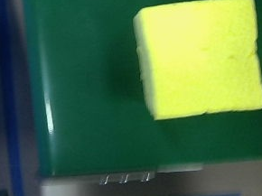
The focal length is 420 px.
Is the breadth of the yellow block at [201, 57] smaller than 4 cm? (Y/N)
N.

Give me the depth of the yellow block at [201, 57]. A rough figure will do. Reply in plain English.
26 cm or so.

